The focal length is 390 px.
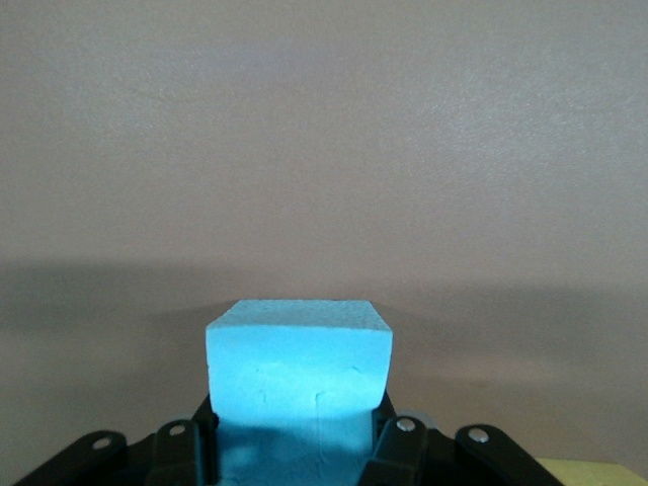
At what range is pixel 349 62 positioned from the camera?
0.575 ft

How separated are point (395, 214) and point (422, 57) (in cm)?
7.1

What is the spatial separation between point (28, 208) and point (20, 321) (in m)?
0.055

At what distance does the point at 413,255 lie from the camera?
0.184 m

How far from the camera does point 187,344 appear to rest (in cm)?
18.8

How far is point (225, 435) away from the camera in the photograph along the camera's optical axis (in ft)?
0.403

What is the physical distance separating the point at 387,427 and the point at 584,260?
0.446 feet

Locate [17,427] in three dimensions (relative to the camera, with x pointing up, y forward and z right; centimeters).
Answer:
(-9.1, 19.3, -15.3)

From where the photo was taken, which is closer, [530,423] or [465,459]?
[465,459]

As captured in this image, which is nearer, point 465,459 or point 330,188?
point 465,459

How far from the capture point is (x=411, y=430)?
0.366 feet

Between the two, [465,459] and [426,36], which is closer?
[465,459]

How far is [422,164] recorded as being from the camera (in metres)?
0.180

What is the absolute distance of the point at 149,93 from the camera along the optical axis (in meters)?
0.176

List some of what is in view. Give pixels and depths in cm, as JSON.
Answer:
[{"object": "light blue block", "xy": [300, 365], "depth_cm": 12.0}]

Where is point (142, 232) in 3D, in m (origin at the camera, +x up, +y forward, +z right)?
(0.006, 0.183, -0.086)

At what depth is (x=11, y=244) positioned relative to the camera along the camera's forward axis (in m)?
0.183

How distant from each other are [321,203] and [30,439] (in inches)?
7.33
